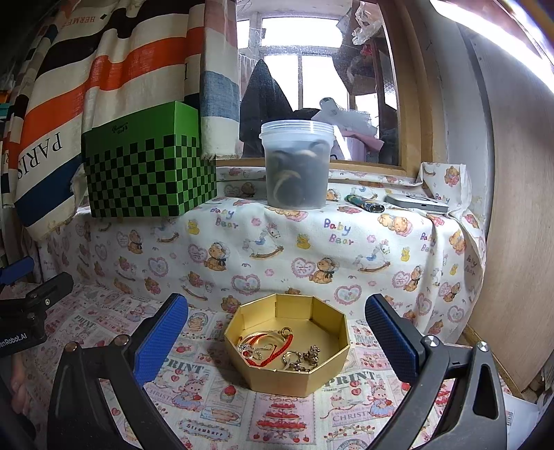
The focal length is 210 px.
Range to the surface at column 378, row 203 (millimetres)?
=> 256 millimetres
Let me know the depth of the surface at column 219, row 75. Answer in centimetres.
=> 21 centimetres
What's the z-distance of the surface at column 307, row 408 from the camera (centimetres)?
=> 14 centimetres
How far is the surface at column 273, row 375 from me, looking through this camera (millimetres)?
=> 144 millimetres
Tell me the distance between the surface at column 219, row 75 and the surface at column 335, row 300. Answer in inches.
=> 13 inches
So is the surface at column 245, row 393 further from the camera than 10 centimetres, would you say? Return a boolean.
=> true
